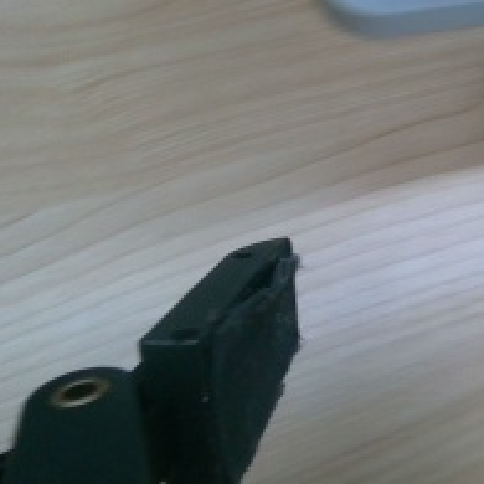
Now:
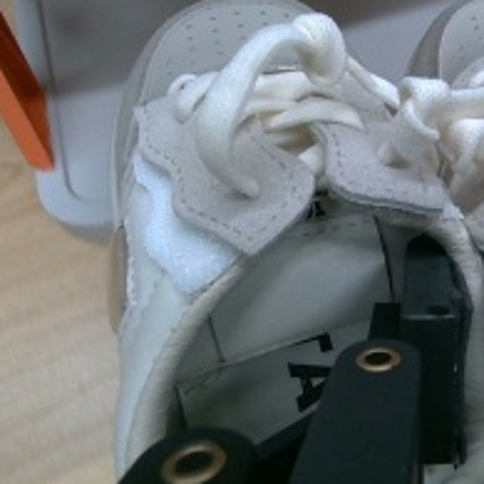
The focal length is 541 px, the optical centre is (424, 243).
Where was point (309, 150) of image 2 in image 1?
out of view
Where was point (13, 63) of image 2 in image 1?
out of view
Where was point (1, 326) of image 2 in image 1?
[294, 85]
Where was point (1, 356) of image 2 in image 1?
[299, 105]
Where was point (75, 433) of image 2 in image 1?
[373, 165]
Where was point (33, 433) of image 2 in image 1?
[339, 161]
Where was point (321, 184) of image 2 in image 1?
out of view
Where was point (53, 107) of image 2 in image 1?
out of view
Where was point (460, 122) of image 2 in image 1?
out of view
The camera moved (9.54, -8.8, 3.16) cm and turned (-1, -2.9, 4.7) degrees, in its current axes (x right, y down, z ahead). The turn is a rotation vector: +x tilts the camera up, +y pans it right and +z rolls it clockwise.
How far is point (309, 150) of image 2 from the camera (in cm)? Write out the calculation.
In image 1: out of view, so can't triangulate
Depth ≈ 9.7 cm
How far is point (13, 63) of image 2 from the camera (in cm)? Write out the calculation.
In image 1: out of view, so can't triangulate
Depth ≈ 19.3 cm
